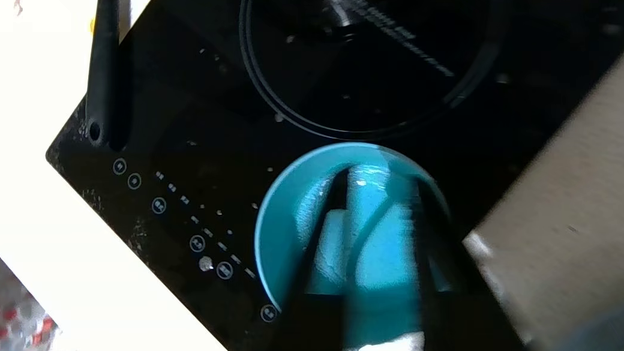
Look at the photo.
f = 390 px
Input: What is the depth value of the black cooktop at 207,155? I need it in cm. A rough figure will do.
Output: About 31 cm from the camera.
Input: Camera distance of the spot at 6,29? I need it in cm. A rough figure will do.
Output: Close to 38 cm.
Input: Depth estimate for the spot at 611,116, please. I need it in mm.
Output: 219 mm or so.
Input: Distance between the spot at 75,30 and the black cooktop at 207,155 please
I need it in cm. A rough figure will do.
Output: Approximately 17 cm.
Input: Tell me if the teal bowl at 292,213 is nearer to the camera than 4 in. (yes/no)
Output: No.
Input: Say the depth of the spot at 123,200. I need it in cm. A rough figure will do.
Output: The spot at 123,200 sits about 33 cm away.
